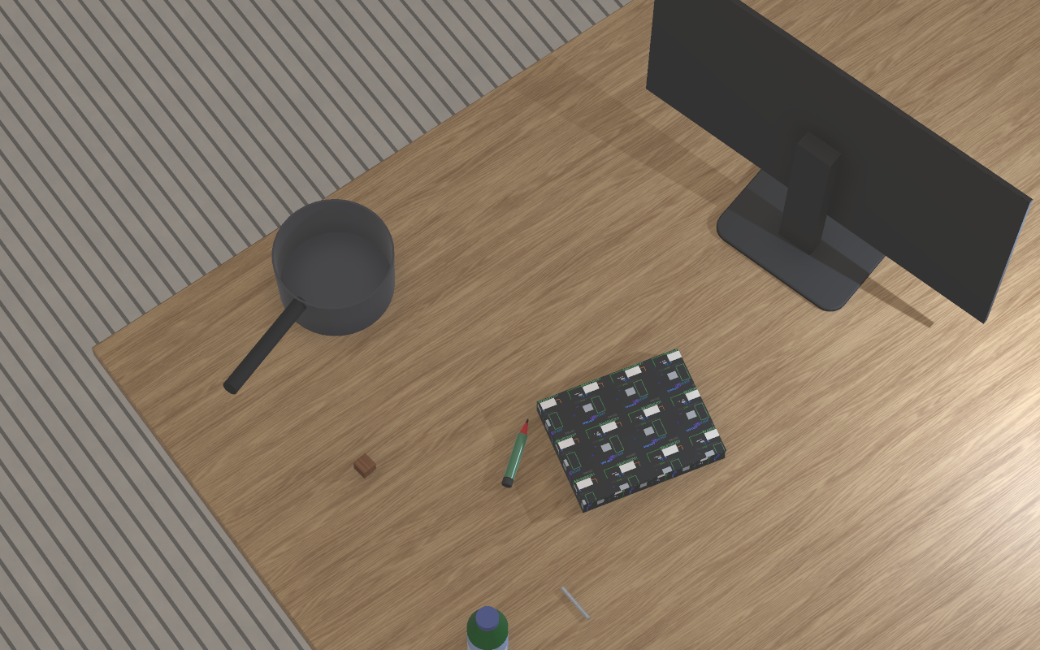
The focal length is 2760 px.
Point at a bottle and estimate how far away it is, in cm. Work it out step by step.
Location: (487, 630)
Edge pixels: (467, 628), (508, 628)
Size in pixels = 508 - 467 = 41 px
Actual size ≈ 5.3 cm
Distance = focal length · actual size / size in pixels = 2760 · 5.3 / 41 = 356.8 cm
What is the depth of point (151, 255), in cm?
481.0
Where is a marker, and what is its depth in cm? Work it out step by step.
Location: (515, 457)
Edge pixels: (505, 487), (527, 419)
Size in pixels = √((527 - 505)² + (487 - 419)²) = 71 px
Actual size ≈ 10.3 cm
Distance = focal length · actual size / size in pixels = 2760 · 10.3 / 71 = 400.4 cm
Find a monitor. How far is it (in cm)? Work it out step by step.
Location: (830, 164)
Edge pixels: (648, 65), (994, 299)
Size in pixels = √((994 - 648)² + (299 - 65)²) = 418 px
Actual size ≈ 58.5 cm
Distance = focal length · actual size / size in pixels = 2760 · 58.5 / 418 = 386.3 cm
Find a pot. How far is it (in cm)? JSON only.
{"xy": [327, 275], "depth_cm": 390.7}
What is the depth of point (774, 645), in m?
3.688
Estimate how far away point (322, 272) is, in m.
3.910
